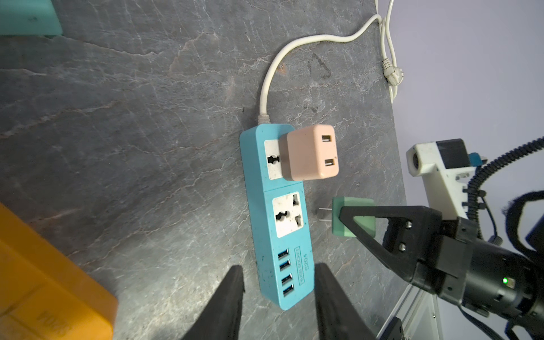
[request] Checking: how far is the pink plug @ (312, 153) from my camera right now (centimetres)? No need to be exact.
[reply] 15cm
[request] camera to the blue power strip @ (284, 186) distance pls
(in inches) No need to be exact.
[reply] 7in
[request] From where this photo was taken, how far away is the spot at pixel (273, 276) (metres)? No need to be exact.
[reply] 0.17m
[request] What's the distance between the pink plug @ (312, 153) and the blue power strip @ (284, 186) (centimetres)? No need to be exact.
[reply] 5cm
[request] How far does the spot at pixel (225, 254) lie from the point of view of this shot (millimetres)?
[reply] 173mm
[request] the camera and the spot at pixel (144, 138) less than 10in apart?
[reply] Yep
